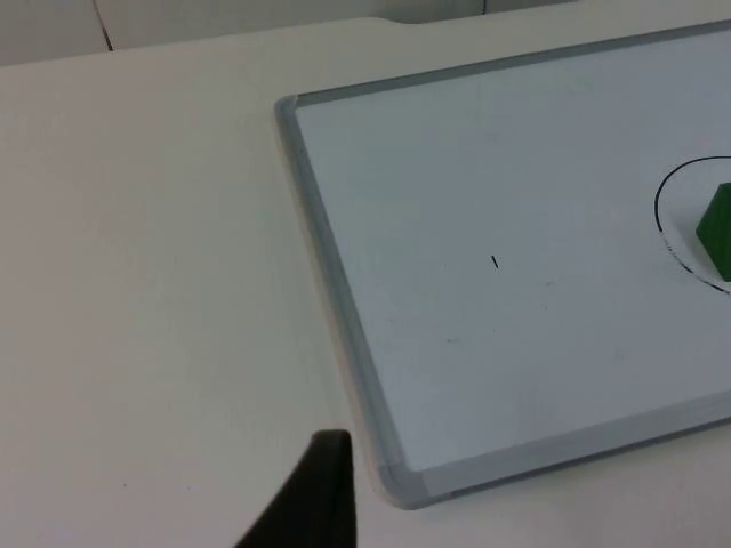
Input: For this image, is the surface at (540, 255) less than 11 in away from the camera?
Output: No.
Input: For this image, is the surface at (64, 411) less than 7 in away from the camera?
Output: No.
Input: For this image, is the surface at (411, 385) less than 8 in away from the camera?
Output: No.
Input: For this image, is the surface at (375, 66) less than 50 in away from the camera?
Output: Yes.
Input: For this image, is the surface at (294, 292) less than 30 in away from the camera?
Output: Yes.
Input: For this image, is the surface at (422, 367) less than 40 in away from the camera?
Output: Yes.
